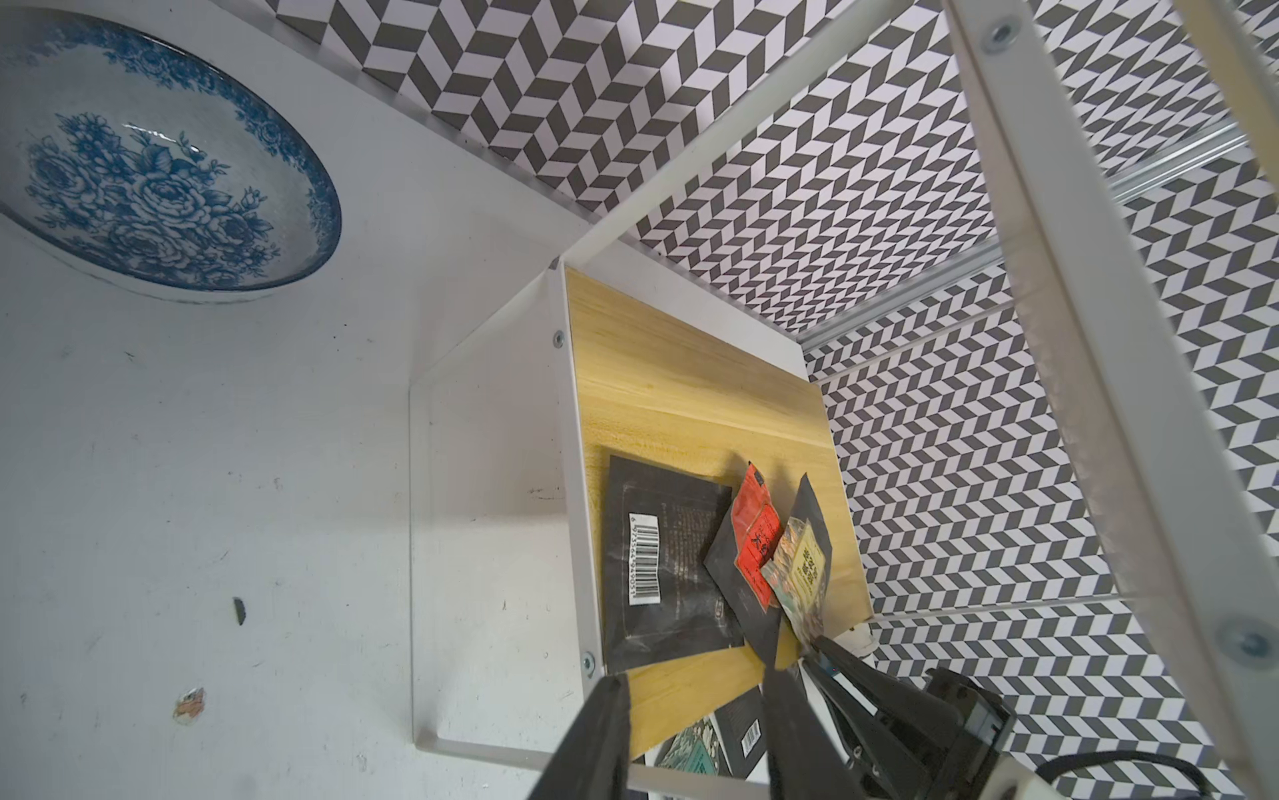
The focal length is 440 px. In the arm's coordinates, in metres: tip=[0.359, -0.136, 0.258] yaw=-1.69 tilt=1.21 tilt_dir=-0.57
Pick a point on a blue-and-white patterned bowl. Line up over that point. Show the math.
Blue-and-white patterned bowl: at (157, 173)
Going straight down, the gripper lands at: (325, 693)
Error right in the picture ~ -0.150 m
Error up in the picture ~ 0.206 m
Picture right, in the arm's axes = (cos(yaw), sin(yaw)) = (cos(-1.69), sin(-1.69)) = (-0.119, -0.993)
Picture up, in the arm's axes = (-sin(yaw), cos(yaw)) = (0.993, -0.119)
Move = error right * picture right + error up * picture up = -0.150 * (-0.119, -0.993) + 0.206 * (0.993, -0.119) = (0.222, 0.124) m
Target = tip + move = (0.359, -0.136) + (0.222, 0.124) = (0.581, -0.012) m
Distance to move = sqrt(0.222**2 + 0.124**2) = 0.254 m
Already lined up (within 0.02 m)? 0.254 >= 0.02, so no
